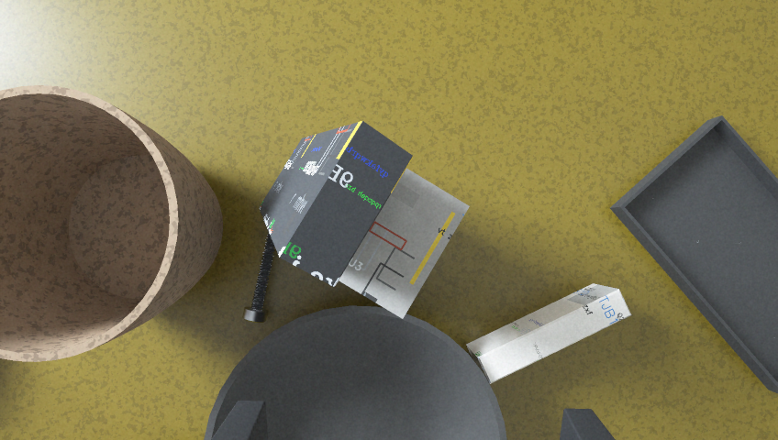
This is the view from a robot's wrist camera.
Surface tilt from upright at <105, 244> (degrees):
90
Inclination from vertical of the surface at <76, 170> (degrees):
11
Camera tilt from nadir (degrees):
3
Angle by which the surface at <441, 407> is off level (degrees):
33
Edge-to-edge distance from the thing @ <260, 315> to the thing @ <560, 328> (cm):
9.9
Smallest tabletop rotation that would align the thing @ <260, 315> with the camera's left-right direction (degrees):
78
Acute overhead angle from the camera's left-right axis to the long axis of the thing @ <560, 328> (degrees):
25
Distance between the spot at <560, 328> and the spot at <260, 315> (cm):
13.9
